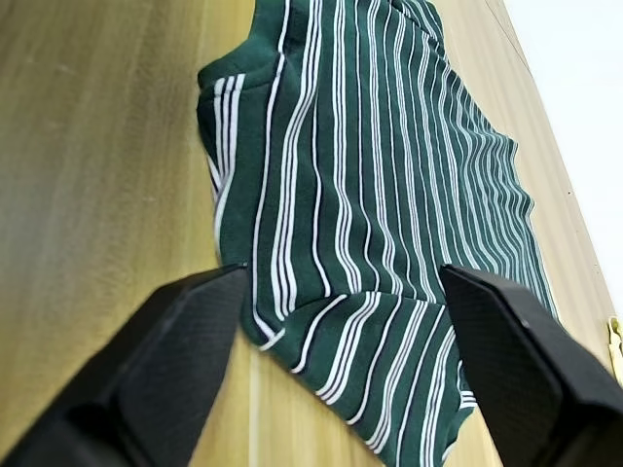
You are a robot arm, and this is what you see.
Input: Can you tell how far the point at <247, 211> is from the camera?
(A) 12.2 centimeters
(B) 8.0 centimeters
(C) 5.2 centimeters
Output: A
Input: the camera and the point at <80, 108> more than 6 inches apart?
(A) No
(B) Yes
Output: A
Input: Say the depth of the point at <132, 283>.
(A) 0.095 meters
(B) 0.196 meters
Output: A
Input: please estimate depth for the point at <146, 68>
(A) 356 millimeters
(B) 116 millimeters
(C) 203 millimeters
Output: B
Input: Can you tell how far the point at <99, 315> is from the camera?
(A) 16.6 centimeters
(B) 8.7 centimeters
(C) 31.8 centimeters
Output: B
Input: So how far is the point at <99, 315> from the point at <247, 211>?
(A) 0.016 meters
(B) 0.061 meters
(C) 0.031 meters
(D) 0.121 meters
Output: B
